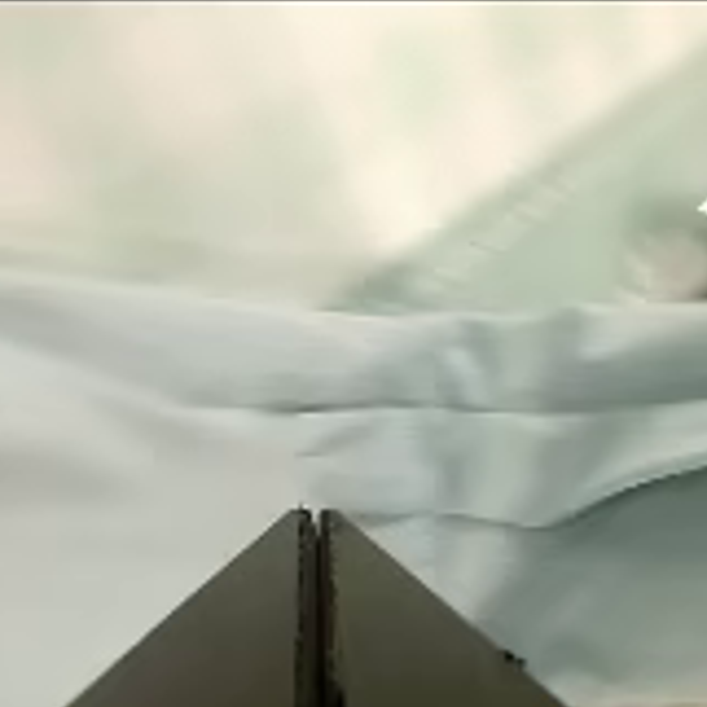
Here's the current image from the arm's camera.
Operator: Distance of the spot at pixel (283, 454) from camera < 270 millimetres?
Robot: no
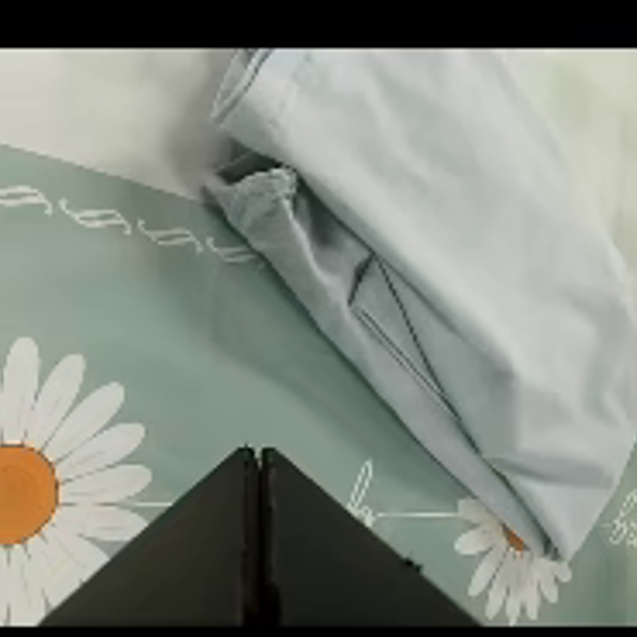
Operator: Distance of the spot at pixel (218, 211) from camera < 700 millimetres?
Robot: yes
